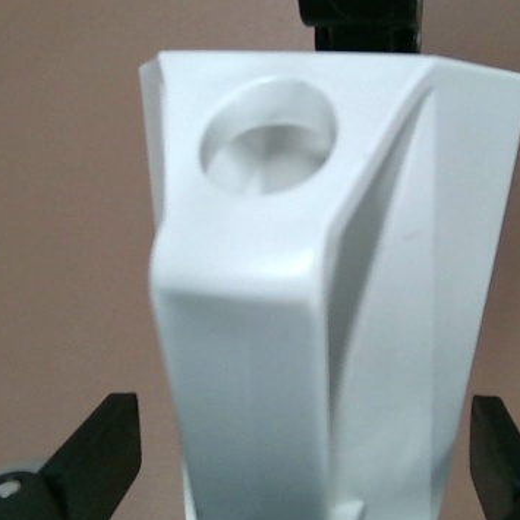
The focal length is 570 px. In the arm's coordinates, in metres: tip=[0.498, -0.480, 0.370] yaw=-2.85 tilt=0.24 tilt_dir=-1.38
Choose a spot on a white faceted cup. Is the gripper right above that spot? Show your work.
White faceted cup: pixel (320, 296)
Going straight down, the gripper lands at: (304, 430)
Error right in the image: about 0.006 m
Error up in the image: about 0.038 m
Image right, in the arm's axes = (cos(yaw), sin(yaw)) = (cos(-2.85), sin(-2.85)) = (-0.958, -0.287)
Image up, in the arm's axes = (-sin(yaw), cos(yaw)) = (0.287, -0.958)
Move = error right * image right + error up * image up = 0.006 * (-0.958, -0.287) + 0.038 * (0.287, -0.958) = (0.005, -0.038) m
New position = tip + move = (0.498, -0.480) + (0.005, -0.038) = (0.503, -0.518) m
Length of the move = sqrt(0.005^2 + (-0.038)^2) = 0.038 m
Lined up (within 0.02 m)? 0.038 >= 0.02, so no
